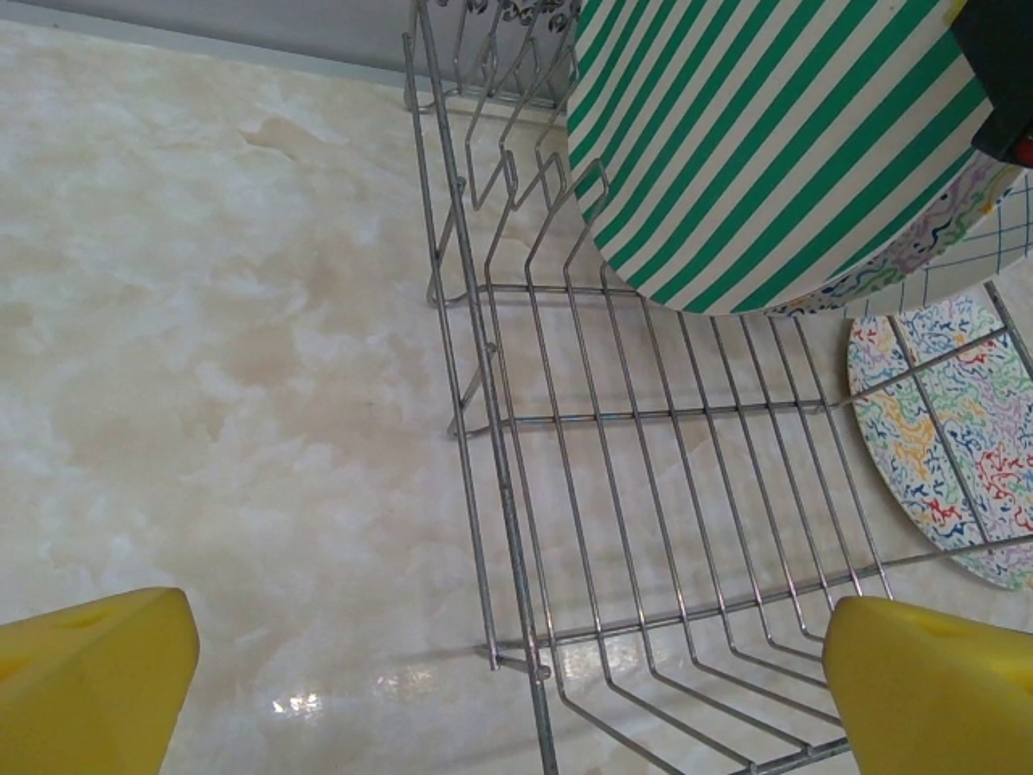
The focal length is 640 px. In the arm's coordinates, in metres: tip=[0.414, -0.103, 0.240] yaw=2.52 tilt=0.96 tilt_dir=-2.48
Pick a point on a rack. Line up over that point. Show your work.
Rack: at (678, 533)
Spot straight below the gripper: (320, 670)
Offset right in the image ≈ 0.194 m
Offset up in the image ≈ 0.078 m
Image right, in the arm's axes = (cos(yaw), sin(yaw)) = (cos(2.52), sin(2.52)) = (-0.813, 0.582)
Image up, in the arm's axes = (-sin(yaw), cos(yaw)) = (-0.582, -0.813)
Move = offset right × image right + offset up × image up = 0.194 × (-0.813, 0.582) + 0.078 × (-0.582, -0.813) = (-0.203, 0.049) m
Goal = tip + move = (0.414, -0.103) + (-0.203, 0.049) = (0.211, -0.054) m
Distance to move = √((-0.203)² + 0.049²) = 0.209 m
Already lined up (within 0.02 m)? 0.209 ≥ 0.02, so no
